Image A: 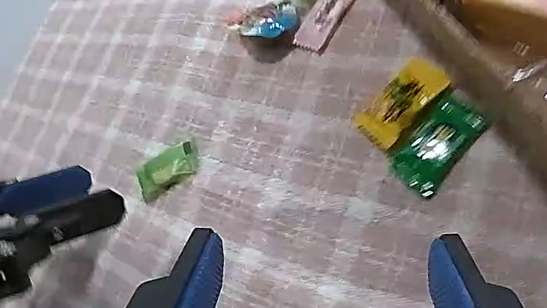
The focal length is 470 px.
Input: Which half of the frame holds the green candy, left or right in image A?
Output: right
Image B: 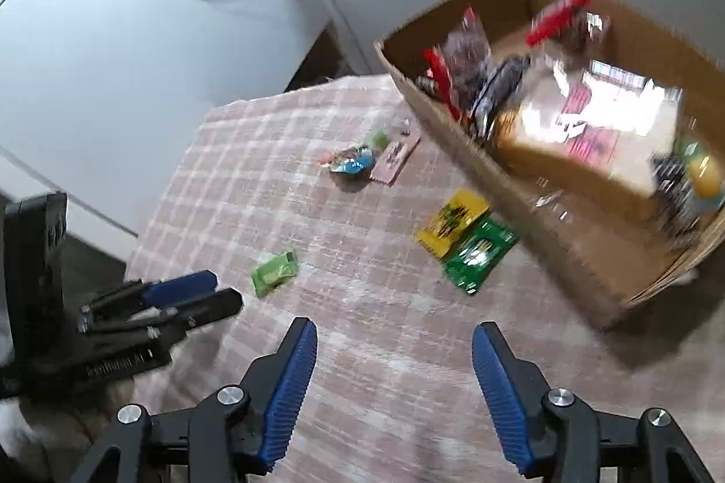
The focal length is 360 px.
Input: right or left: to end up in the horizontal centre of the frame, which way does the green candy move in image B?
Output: left
